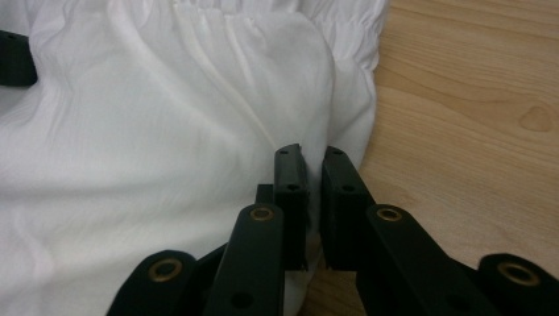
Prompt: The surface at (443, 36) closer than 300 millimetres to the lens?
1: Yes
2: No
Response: 1

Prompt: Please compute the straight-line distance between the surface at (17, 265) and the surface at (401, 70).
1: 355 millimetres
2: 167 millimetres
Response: 2

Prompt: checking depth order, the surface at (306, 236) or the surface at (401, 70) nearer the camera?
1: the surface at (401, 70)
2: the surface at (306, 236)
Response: 2

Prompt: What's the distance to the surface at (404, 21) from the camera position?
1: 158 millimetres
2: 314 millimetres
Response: 1

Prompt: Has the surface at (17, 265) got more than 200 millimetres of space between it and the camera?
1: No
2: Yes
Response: 1

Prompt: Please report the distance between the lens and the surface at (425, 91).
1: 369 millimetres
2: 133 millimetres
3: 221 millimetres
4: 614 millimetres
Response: 2

